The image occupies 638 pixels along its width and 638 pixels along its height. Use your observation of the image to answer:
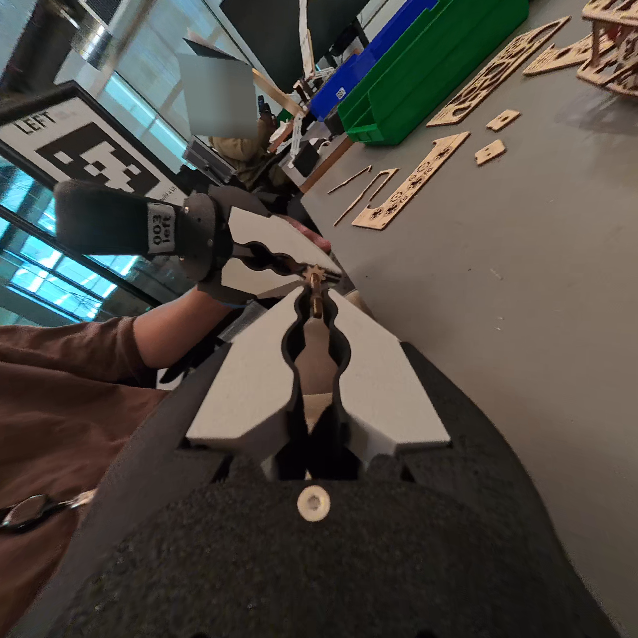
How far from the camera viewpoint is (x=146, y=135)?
14.090 feet

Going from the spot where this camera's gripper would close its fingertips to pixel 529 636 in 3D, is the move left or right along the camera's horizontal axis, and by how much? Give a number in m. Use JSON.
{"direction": "right", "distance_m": 0.029}

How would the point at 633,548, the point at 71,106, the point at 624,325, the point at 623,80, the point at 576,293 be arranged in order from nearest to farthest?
1. the point at 633,548
2. the point at 624,325
3. the point at 576,293
4. the point at 623,80
5. the point at 71,106

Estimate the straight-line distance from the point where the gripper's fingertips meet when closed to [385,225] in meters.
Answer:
0.240

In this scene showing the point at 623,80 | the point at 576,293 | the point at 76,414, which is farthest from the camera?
the point at 76,414

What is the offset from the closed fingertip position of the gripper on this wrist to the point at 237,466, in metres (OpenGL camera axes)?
(-0.017, -0.047, 0.094)

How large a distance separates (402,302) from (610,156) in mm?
175

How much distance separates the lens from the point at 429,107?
47.1 cm

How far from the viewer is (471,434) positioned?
0.215 feet

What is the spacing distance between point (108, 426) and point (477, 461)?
0.385 meters

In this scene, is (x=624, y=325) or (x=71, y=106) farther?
(x=71, y=106)

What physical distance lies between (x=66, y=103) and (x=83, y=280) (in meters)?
4.818

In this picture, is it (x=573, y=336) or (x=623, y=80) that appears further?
(x=623, y=80)

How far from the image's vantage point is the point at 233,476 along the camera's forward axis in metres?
0.057

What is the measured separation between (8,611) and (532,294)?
1.278 feet

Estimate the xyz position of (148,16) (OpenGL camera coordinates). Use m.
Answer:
(-2.281, 4.044, -3.578)

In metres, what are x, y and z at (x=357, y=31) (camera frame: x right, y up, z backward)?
(0.417, 3.146, -2.931)

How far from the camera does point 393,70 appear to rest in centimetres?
42.4

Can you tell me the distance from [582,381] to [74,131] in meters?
0.825

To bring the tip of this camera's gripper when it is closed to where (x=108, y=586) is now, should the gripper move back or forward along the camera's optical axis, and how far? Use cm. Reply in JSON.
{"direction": "back", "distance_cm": 11.2}

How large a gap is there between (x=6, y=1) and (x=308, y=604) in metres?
4.027

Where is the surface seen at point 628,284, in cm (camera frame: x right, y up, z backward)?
(16.4, 1.8, -14.2)

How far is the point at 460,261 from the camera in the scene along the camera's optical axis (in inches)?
9.11

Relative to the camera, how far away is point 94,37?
306.0 centimetres

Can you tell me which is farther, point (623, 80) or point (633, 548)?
point (623, 80)

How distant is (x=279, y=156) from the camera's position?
5.318 ft

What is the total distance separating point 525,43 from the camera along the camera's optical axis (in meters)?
0.377
